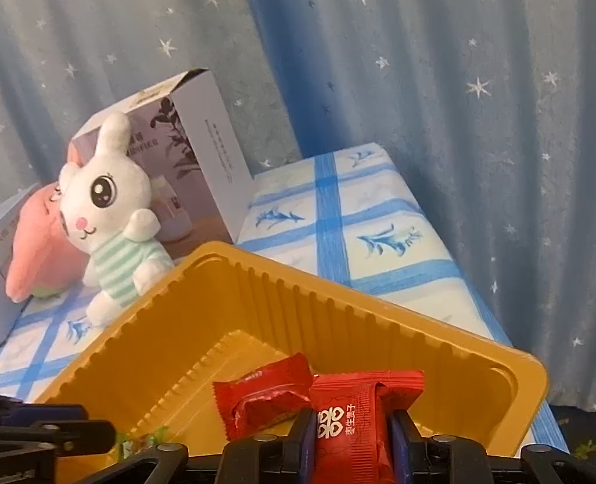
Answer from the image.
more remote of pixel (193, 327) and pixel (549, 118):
Pixel (549, 118).
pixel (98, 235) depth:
0.391m.
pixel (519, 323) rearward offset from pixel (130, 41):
0.151m.
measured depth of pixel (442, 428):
0.219m.
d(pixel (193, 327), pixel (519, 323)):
0.617m.
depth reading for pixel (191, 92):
0.443m.
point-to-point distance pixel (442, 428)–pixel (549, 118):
0.447m.
